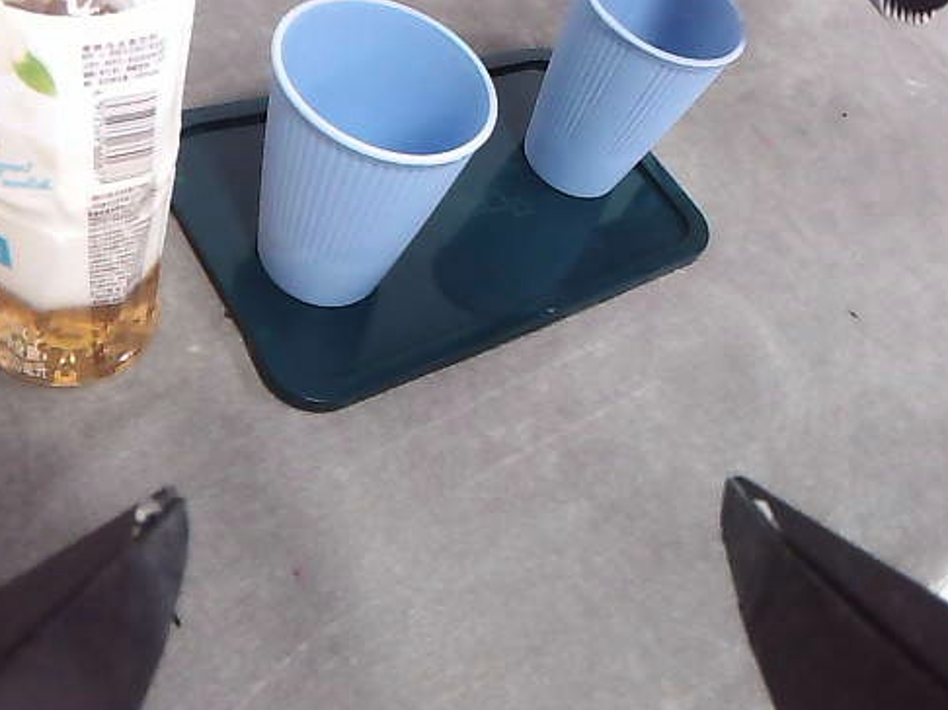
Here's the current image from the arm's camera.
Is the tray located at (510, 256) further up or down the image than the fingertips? up
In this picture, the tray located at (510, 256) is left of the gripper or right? right
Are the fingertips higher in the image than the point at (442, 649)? yes
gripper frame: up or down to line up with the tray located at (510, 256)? down
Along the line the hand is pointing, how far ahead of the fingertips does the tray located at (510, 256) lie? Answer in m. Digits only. 0.311
